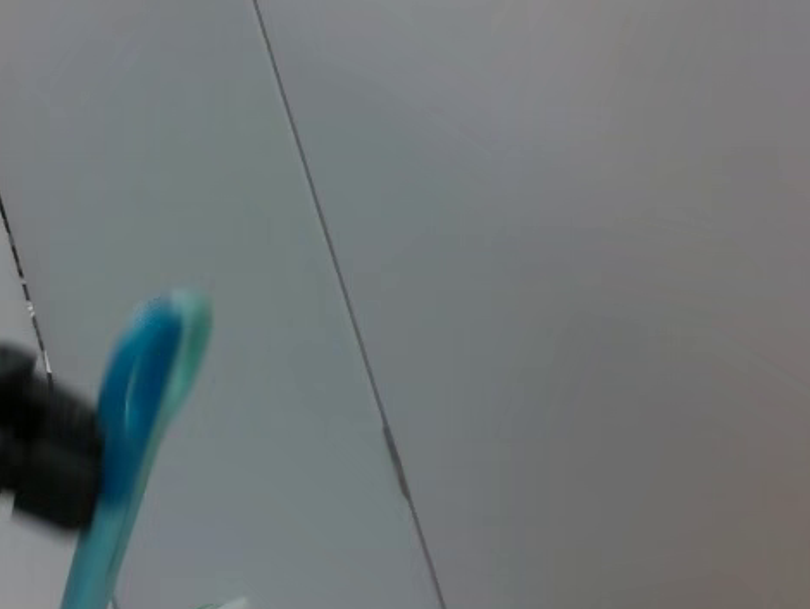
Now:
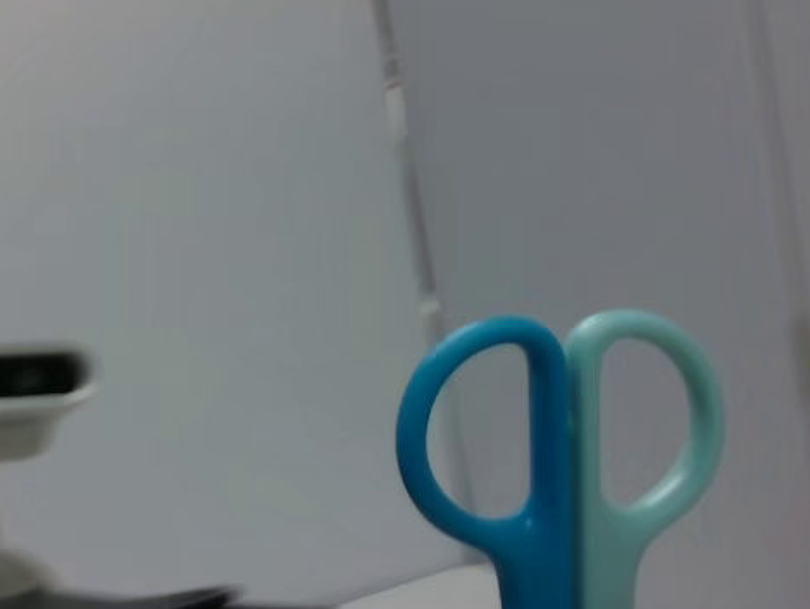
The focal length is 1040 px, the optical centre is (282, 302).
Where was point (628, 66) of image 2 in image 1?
[265, 214]
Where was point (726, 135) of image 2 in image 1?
[347, 263]
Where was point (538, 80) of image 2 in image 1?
[193, 233]
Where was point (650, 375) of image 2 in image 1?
[314, 481]
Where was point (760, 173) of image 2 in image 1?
[376, 291]
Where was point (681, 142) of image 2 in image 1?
[314, 273]
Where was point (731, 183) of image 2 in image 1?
[356, 303]
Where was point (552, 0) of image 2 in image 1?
[198, 164]
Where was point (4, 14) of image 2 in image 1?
out of view
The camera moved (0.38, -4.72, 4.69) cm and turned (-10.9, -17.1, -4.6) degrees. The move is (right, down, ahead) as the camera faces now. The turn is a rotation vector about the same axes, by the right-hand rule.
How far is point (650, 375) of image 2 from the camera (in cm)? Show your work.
In image 1: (314, 481)
Lens distortion: small
Corrected for the turn = (314, 481) rotated by (10.9, 17.1, 4.6) degrees = (628, 299)
Parallax in y = 299 - 375 = -76 px
Pixels from centre = 299 - 302 = -3 px
Depth = (focal length * move down - pixels from centre * move ahead) / parallax = (1040 * (-4.72) - (-3) * 4.69) / (-76) = (-4908.8 - (-14.07)) / (-76) = -4894.73 / (-76) = 64.4 cm
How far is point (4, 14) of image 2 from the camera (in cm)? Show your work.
In image 1: out of view, so can't triangulate
Estimated depth ~ 83.9 cm
